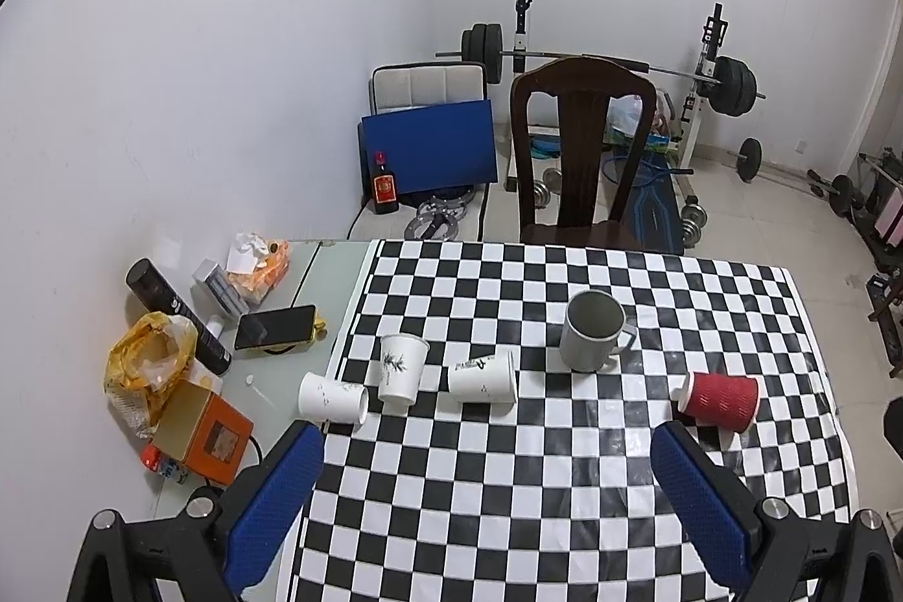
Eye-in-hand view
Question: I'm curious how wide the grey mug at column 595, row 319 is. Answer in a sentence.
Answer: That'd be about 0.110 m.

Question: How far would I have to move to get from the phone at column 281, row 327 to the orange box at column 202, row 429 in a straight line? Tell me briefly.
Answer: Roughly 0.248 m in a straight line.

